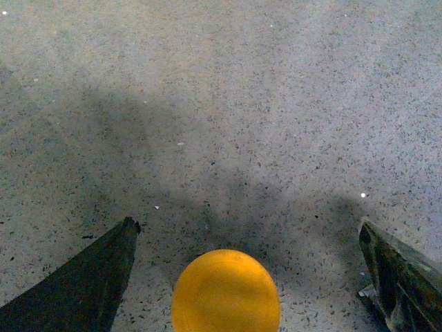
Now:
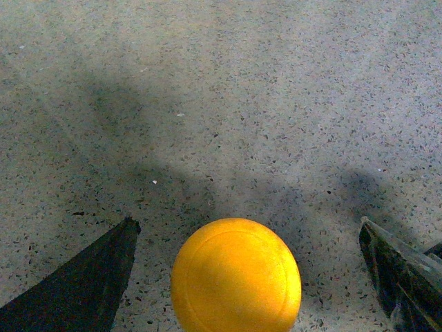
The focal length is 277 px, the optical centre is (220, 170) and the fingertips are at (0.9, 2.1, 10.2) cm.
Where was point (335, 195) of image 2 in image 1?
[322, 219]
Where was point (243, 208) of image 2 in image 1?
[237, 232]
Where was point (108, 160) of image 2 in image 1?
[114, 187]
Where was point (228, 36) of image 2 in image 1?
[225, 68]
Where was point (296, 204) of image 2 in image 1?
[286, 228]
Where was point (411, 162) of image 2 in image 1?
[393, 188]
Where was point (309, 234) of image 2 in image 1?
[297, 256]
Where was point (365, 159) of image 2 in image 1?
[350, 185]
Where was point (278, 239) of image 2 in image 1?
[261, 267]
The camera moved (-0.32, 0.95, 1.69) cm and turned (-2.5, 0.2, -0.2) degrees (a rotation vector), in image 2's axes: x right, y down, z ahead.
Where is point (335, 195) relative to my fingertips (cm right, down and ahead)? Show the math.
Same point in image 1: (322, 219)
Lens distortion: small
Corrected for the turn = (322, 219) rotated by (2.5, -0.2, 0.2) degrees = (320, 207)
Disparity in x = 320 - 335 = -15 px
Pixels from centre = 320 - 220 = 100 px
Depth = (focal length * move right - pixels from centre * move ahead) / disparity = (277 * (-0.32) - 100 * 1.69) / (-15) = (-88.64 - 169) / (-15) = -257.64 / (-15) = 17.2 cm
Right of the camera = (x - centre x) * depth / focal length = (335 - 220) * 17.2 / 277 = 7.1 cm
Down from the camera = (y - centre y) * depth / focal length = (195 - 170) * 17.2 / 277 = 1.6 cm
From the fingertips = (right, down, depth) - fingertips = (7.1, 1.6, 17.2) - (0.9, 2.1, 10.2) = (6.2, -0.5, 7.0) cm
Would the fingertips close on that exact spot? no
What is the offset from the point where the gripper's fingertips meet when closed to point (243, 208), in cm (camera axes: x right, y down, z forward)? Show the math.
Same point in image 1: (237, 232)
Lens distortion: small
Corrected for the turn = (237, 232) rotated by (2.5, -0.2, 0.2) degrees = (236, 219)
Disparity in y = 219 - 208 = 11 px
Pixels from centre = 219 - 170 = 49 px
Depth = (focal length * move down - pixels from centre * move ahead) / disparity = (277 * 0.95 - 49 * 1.69) / 11 = (263.15 - 82.81) / 11 = 180.34 / 11 = 16.4 cm
Right of the camera = (x - centre x) * depth / focal length = (243 - 220) * 16.4 / 277 = 1.4 cm
Down from the camera = (y - centre y) * depth / focal length = (208 - 170) * 16.4 / 277 = 2.2 cm
From the fingertips = (right, down, depth) - fingertips = (1.4, 2.2, 16.4) - (0.9, 2.1, 10.2) = (0.5, 0.1, 6.2) cm
Would the fingertips close on that exact spot? no
